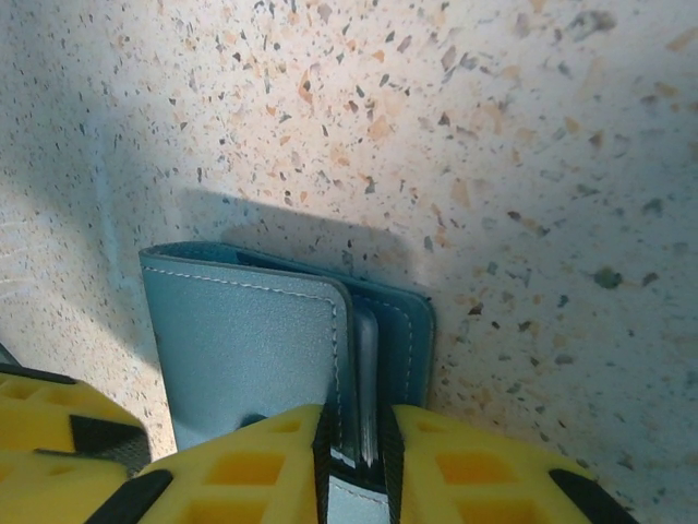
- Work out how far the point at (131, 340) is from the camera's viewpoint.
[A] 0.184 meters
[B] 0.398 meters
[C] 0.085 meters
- [A] 0.184 meters
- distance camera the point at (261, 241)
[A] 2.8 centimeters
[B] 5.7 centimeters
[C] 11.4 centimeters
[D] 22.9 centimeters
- [C] 11.4 centimeters
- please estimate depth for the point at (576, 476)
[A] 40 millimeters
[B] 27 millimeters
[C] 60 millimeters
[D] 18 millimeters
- [C] 60 millimeters
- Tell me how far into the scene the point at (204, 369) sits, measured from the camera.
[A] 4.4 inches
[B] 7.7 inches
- [A] 4.4 inches
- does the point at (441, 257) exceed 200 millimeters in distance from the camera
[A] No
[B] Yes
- [A] No
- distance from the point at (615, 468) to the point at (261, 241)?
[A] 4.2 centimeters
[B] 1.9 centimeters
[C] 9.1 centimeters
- [C] 9.1 centimeters
